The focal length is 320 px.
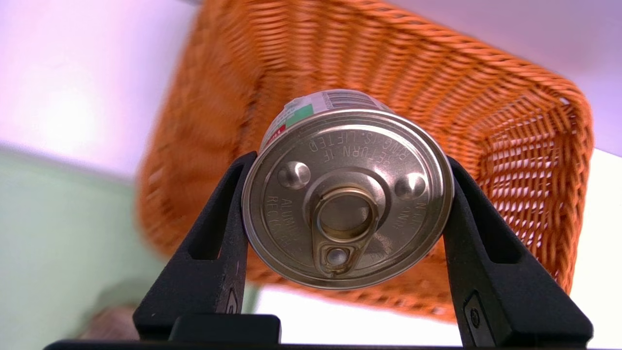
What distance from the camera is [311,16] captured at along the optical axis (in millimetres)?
220

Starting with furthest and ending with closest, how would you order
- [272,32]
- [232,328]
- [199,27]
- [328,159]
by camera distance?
1. [272,32]
2. [199,27]
3. [328,159]
4. [232,328]

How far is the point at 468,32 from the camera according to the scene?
234 millimetres

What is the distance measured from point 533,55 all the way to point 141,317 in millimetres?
298

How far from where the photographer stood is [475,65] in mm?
229

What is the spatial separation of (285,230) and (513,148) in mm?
256

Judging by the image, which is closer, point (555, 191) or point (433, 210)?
point (433, 210)

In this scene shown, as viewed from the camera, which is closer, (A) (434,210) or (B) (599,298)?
(A) (434,210)

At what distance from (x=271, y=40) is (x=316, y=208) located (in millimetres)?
192

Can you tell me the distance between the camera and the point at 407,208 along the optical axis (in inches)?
4.00

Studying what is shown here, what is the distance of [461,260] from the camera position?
0.092m

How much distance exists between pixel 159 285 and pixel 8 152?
0.833 ft

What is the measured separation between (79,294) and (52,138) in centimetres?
12.2

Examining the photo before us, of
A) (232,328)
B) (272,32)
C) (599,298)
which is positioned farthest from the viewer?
(599,298)

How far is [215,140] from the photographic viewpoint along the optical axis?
232 mm

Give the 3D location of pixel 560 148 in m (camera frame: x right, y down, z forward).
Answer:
(0.191, -0.022, 0.241)

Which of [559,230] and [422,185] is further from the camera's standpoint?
[559,230]

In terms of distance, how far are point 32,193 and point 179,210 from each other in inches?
5.47

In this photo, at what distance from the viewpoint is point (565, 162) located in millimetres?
236

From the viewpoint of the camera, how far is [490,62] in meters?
0.225

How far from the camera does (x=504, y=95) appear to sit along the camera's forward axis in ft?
0.813

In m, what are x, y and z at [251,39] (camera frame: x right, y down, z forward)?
(-0.047, -0.105, 0.239)

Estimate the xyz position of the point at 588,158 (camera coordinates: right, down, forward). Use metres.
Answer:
(0.202, -0.014, 0.230)
